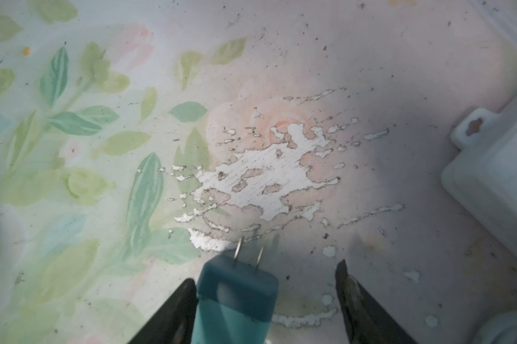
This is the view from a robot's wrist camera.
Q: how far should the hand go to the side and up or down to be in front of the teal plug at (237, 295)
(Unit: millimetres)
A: left 13 millimetres / down 7 millimetres
